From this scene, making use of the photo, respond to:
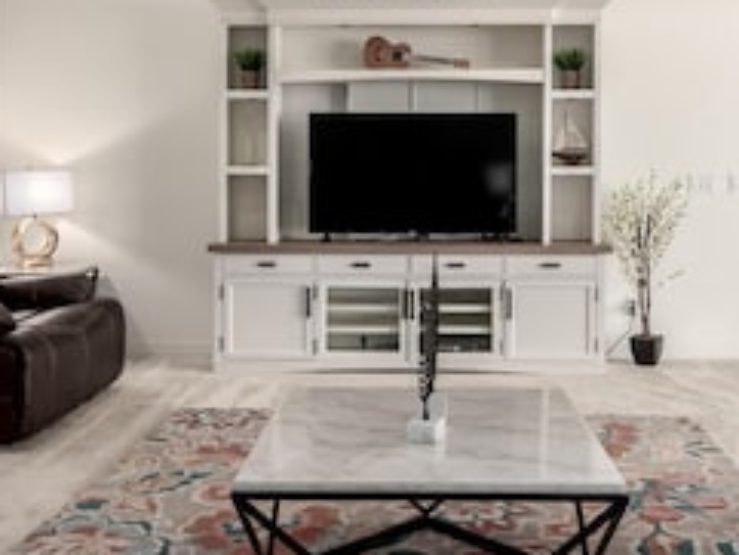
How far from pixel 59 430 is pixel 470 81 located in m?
2.90

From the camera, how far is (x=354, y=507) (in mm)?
3235

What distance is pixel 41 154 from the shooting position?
235 inches

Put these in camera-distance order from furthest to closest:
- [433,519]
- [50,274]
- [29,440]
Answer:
[50,274]
[29,440]
[433,519]

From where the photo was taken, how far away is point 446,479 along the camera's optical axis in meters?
2.38

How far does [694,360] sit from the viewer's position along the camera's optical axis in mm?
5753

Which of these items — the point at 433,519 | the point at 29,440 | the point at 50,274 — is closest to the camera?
the point at 433,519

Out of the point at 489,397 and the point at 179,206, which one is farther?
the point at 179,206

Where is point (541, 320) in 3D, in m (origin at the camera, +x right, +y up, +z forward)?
(0.94, -0.22, 5.42)

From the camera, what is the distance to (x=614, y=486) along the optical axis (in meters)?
2.35

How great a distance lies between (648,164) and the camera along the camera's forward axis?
5.70 metres

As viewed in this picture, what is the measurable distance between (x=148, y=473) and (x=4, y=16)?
136 inches

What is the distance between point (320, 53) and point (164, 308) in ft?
5.79

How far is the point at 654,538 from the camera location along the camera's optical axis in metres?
2.99

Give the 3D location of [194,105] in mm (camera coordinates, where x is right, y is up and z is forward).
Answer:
(-1034, 1034, 5864)

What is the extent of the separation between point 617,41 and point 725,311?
1.70m

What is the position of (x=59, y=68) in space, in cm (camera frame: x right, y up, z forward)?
(-185, 126, 591)

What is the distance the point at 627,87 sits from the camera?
18.6 ft

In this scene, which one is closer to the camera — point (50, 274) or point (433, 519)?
point (433, 519)

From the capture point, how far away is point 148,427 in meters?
4.38

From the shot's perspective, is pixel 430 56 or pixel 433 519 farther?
pixel 430 56

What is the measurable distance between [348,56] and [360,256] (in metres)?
1.21

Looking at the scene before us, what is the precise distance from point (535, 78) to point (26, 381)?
3105mm
